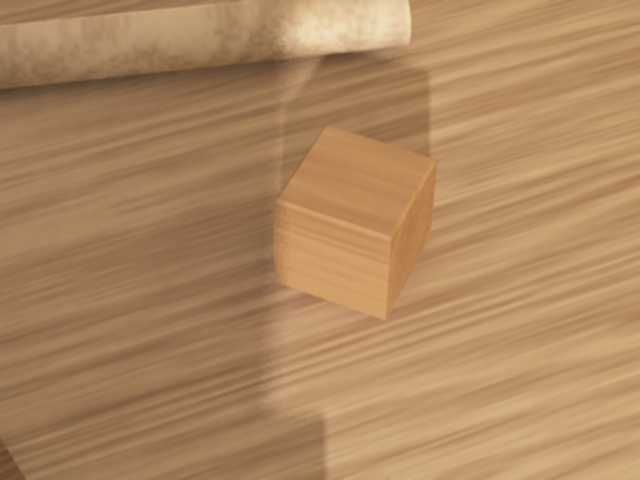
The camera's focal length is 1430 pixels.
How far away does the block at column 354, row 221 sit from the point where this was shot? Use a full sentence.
The block at column 354, row 221 lies at roughly 471mm from the camera.
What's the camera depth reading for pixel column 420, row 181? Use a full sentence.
The distance from the camera to pixel column 420, row 181 is 484mm.
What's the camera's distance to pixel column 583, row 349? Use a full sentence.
In camera coordinates, pixel column 583, row 349 has a depth of 489mm.
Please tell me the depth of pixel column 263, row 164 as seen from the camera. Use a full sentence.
Along the camera's viewing axis, pixel column 263, row 164 is 550mm out.
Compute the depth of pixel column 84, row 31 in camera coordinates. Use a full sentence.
The depth at pixel column 84, row 31 is 564mm.
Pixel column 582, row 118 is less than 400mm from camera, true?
no
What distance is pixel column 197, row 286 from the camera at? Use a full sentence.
In camera coordinates, pixel column 197, row 286 has a depth of 507mm.
